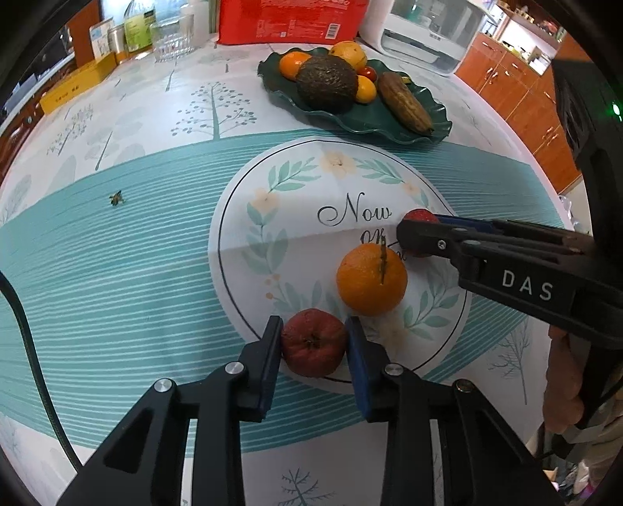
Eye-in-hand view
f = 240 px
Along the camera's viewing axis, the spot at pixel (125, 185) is 14.6 centimeters out.
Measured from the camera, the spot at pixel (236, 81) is 22.3 centimeters away.
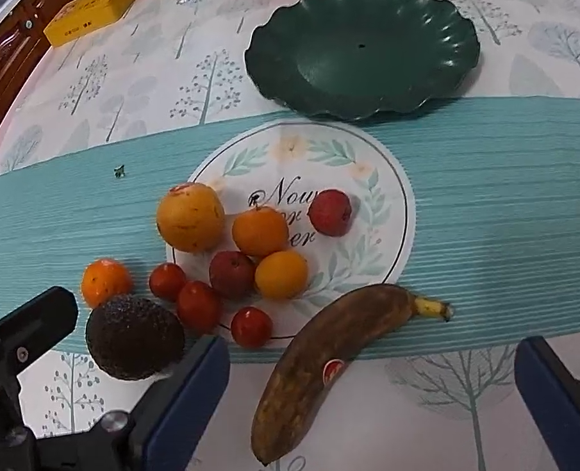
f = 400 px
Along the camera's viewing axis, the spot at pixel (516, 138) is 29.4 centimeters out.
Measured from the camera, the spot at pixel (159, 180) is 36.3 centimeters away.
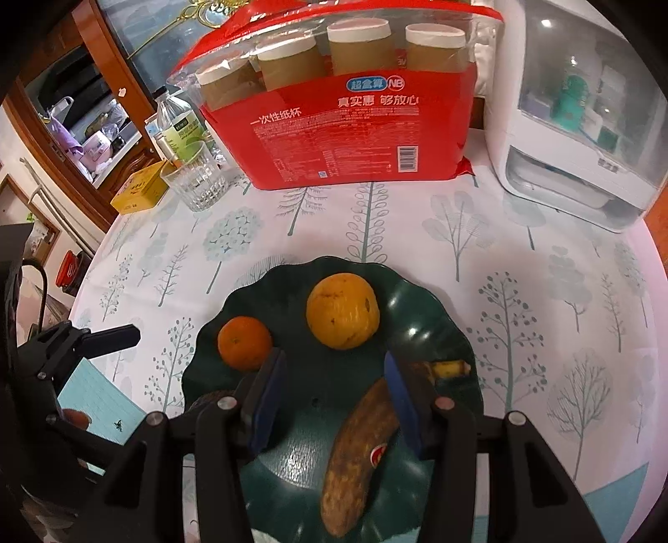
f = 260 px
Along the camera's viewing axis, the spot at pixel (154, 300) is 28.2 centimeters out.
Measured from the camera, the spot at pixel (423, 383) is 8.2 centimeters away.
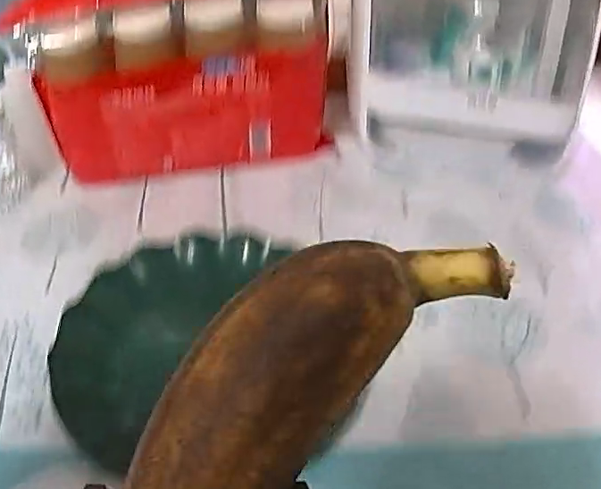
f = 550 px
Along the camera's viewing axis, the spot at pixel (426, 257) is 11.8 centimeters out.
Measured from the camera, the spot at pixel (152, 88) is 50.1 centimeters away.
